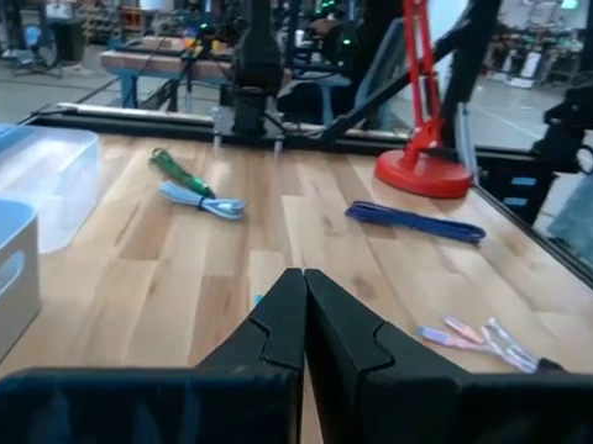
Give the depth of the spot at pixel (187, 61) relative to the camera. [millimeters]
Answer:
1592
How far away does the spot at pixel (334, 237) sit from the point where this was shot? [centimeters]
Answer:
46.2
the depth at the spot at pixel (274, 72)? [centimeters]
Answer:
65.6
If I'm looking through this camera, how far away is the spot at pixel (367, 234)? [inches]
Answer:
18.9
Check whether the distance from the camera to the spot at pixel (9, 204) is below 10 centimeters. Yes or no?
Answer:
no
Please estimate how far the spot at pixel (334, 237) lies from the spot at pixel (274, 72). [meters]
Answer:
0.337
